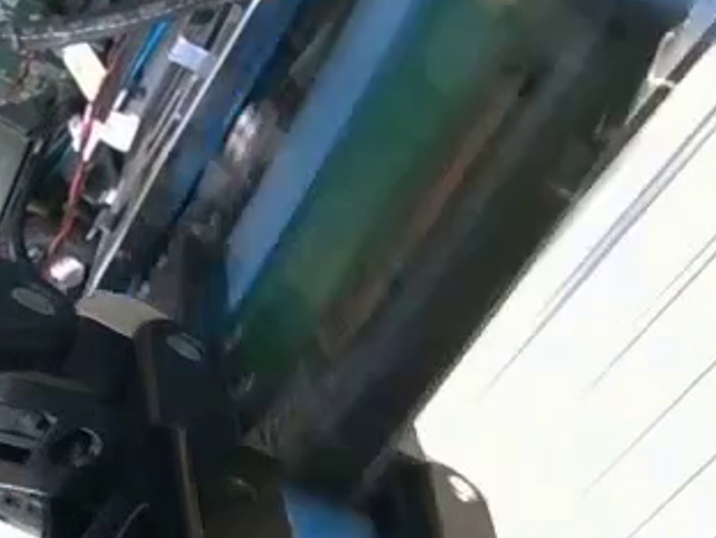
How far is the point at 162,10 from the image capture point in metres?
0.199

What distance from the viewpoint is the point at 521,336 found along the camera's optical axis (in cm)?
40.6

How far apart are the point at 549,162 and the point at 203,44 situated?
0.141 m

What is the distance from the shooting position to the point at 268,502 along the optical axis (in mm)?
91

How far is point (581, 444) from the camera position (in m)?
0.432

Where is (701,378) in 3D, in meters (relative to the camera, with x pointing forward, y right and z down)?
(0.422, 0.150, 0.049)

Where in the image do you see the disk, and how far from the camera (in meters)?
(427, 191), 0.115 meters

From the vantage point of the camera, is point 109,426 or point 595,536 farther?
point 595,536

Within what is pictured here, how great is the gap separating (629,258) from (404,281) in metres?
0.299

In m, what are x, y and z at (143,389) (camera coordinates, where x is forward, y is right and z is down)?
(0.104, -0.025, 0.014)

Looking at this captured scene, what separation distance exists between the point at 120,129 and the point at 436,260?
0.183 meters

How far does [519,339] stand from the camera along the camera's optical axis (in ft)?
1.332

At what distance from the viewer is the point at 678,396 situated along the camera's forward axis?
16.73 inches

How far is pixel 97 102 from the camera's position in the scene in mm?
266

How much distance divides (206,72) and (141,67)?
1.74 inches

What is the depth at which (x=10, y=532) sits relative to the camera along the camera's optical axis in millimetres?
218

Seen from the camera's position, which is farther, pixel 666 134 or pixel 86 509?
pixel 666 134

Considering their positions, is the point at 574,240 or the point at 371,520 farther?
the point at 574,240
